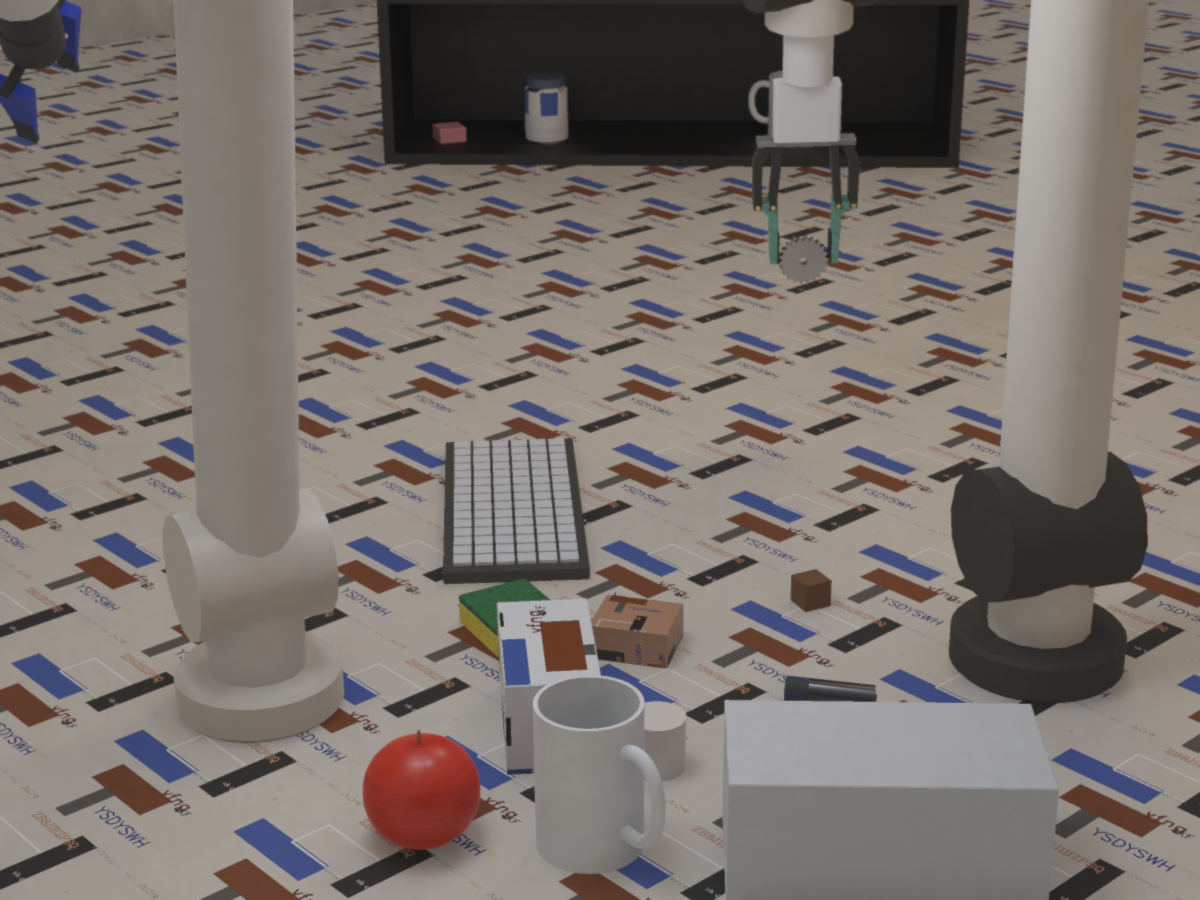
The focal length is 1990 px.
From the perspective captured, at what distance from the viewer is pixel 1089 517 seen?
1.529 metres

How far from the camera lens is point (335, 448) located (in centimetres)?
205.3

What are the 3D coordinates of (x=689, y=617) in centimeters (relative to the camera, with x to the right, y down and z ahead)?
(7.6, 14.3, 170.1)

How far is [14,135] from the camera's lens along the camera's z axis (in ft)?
10.856

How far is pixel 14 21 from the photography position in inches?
66.67

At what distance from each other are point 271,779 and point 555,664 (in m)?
0.226

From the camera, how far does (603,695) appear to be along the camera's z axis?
138.3 centimetres

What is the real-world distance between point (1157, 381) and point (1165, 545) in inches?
17.14

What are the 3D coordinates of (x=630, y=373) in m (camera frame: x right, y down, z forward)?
(0.034, -0.086, 2.251)

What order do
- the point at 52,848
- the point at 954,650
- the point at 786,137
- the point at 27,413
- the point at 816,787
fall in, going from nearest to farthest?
the point at 816,787, the point at 52,848, the point at 954,650, the point at 786,137, the point at 27,413

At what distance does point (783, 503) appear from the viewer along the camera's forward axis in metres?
1.919

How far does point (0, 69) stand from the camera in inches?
149.46

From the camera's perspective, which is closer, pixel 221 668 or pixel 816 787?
pixel 816 787

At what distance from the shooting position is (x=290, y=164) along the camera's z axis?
4.421ft

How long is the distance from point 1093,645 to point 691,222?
4.419ft

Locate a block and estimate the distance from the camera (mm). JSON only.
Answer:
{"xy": [811, 590], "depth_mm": 1703}

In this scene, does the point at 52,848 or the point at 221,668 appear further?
the point at 221,668

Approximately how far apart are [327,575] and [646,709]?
261 mm

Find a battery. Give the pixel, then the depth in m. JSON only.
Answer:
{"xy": [827, 690], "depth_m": 1.550}
